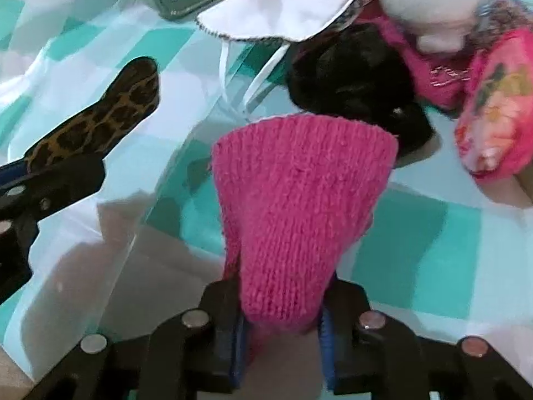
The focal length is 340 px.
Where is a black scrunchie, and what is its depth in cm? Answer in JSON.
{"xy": [353, 87], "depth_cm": 14.5}
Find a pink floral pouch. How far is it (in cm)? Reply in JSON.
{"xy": [507, 109], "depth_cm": 10.8}
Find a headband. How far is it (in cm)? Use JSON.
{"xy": [99, 125], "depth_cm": 13.5}
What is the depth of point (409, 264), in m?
0.138
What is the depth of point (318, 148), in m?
0.102
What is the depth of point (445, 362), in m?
0.065
